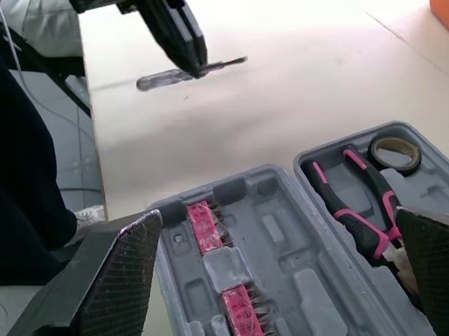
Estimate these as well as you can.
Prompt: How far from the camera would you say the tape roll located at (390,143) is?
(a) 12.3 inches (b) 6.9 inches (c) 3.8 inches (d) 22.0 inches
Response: (a) 12.3 inches

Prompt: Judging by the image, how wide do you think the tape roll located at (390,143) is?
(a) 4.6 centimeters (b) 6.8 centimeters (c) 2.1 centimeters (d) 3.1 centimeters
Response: (a) 4.6 centimeters

